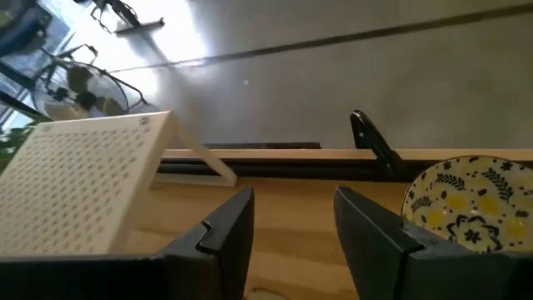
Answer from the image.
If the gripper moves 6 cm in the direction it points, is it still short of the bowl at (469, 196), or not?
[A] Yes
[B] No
A
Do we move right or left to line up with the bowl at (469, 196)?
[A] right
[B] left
A
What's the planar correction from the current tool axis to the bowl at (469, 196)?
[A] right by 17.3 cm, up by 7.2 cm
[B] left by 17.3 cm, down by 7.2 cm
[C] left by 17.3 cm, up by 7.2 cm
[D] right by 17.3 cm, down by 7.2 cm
D
